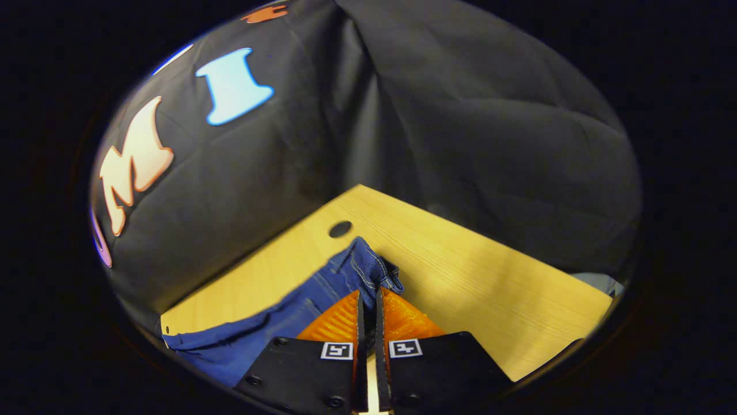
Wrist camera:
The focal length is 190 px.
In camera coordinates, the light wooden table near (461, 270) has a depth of 214 mm.
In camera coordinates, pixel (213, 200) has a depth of 289 mm.
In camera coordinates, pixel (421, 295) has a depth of 204 mm.
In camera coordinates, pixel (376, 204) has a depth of 400 mm.
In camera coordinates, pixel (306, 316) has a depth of 201 mm.
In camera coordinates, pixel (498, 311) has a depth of 146 mm.
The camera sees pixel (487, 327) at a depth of 135 mm.
